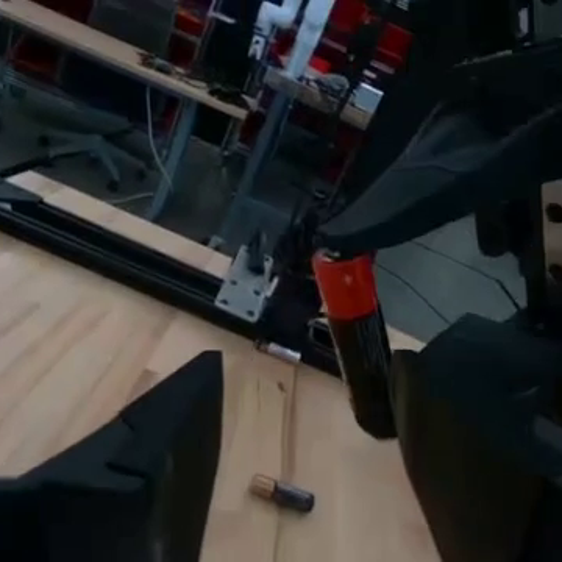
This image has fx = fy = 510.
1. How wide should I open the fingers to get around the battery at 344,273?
approx. 0.014 metres
